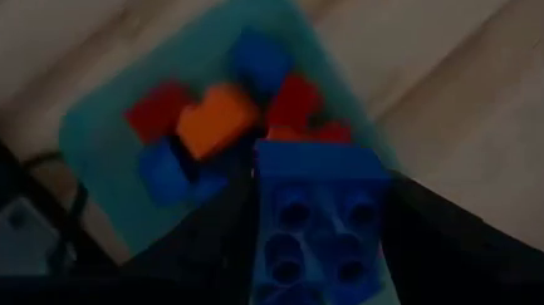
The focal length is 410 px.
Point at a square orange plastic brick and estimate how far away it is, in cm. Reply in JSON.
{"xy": [214, 121], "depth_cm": 19.6}
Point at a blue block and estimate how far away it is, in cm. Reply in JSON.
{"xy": [261, 60], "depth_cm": 21.5}
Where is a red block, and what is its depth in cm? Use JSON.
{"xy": [152, 114], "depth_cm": 21.8}
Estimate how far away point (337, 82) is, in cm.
24.9
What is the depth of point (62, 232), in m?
0.237
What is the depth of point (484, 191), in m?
0.252
